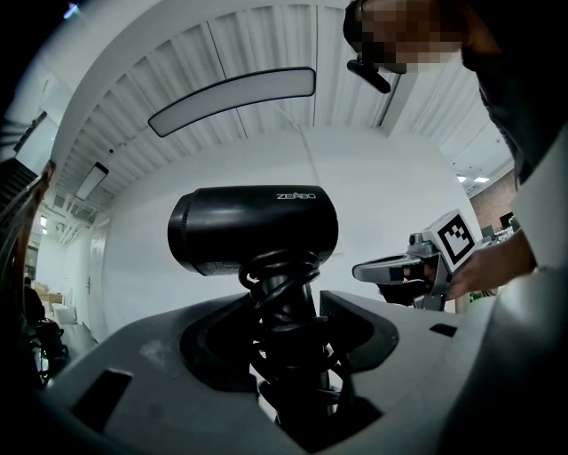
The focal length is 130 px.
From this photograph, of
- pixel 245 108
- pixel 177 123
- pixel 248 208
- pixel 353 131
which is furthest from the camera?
pixel 353 131

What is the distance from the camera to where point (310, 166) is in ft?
3.276

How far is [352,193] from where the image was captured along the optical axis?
0.896m

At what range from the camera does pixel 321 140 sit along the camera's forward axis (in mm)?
1092

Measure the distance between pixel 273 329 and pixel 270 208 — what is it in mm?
87

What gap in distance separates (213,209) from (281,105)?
4.466 ft

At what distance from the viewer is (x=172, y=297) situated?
76.6 centimetres

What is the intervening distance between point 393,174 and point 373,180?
0.258 metres

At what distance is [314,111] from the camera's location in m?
1.023

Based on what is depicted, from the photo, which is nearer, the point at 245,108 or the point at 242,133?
the point at 245,108

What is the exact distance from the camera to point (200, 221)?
9.1 cm

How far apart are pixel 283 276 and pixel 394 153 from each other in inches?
63.89

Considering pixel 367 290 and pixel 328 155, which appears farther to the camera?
pixel 328 155

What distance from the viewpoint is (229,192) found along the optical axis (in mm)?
102

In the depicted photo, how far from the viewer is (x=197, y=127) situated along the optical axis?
0.960m

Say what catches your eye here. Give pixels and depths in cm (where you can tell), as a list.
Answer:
- handle (285, 342): 7.7 cm
- barrel (221, 231): 9.1 cm
- cord (279, 267)
- hair dryer (253, 229): 9.3 cm

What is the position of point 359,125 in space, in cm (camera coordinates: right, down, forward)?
(82.5, -113.2, 116.5)

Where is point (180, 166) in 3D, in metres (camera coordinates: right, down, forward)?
(-1.157, -0.670, 1.179)
